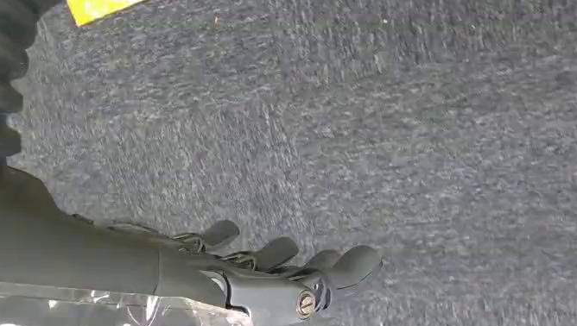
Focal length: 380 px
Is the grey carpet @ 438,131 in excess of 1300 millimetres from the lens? No
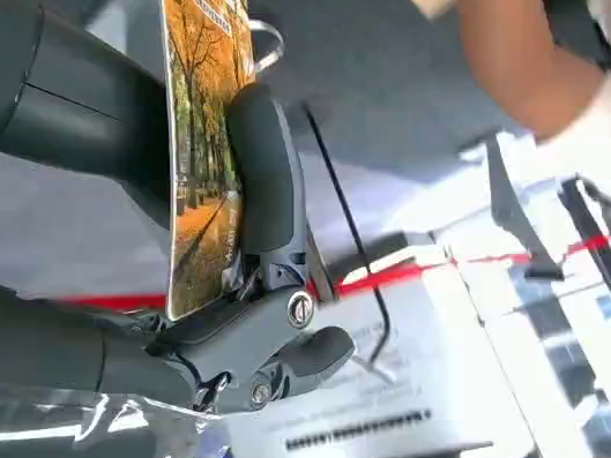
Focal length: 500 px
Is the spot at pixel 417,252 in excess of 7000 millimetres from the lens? No
